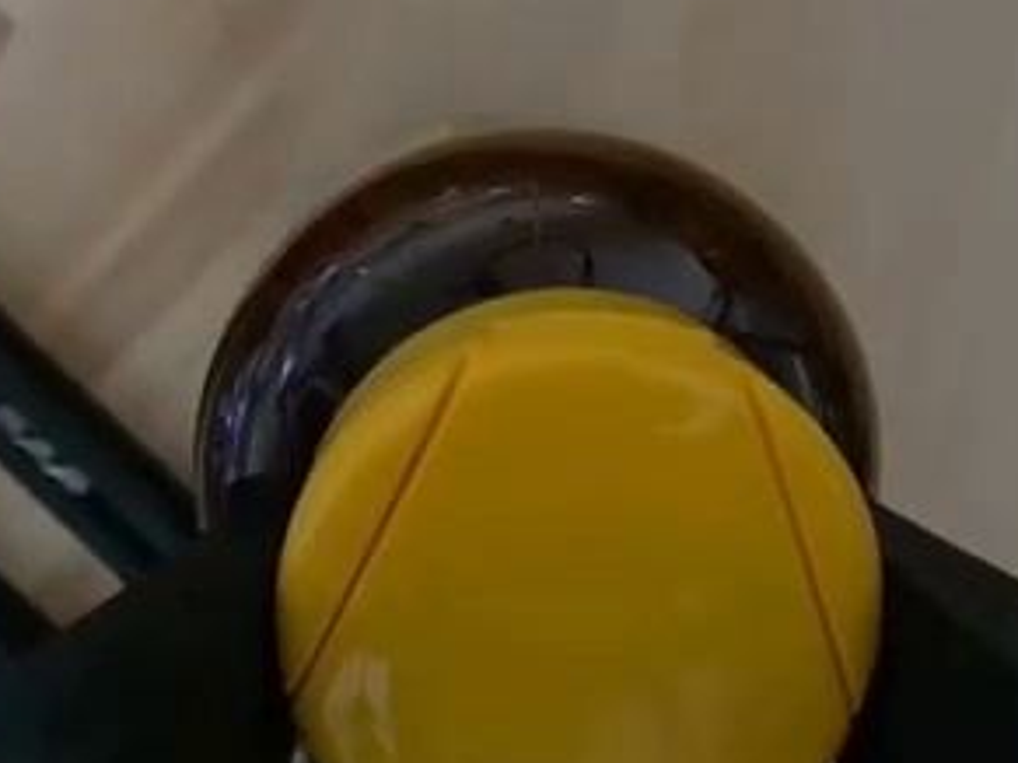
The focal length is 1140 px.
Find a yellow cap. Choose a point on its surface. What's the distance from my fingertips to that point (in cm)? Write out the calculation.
Where the fingertips would meet: pixel (568, 553), depth ≈ 11.0 cm
Yellow cap: pixel (582, 575), depth ≈ 8.2 cm
Ahead = object depth - fingertip depth = 8.2 - 11.0 = -2.8 cm
Right of the fingertips ≈ -0.2 cm
Down from the fingertips ≈ -0.3 cm
Straight-line distance = sqrt(ahead^2 + right^2 + down^2) = sqrt((-2.8)^2 + (-0.2)^2 + (-0.3)^2) = 2.8 cm
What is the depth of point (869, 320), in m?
0.212
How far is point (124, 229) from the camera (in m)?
0.272
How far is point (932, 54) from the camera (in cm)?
20.2
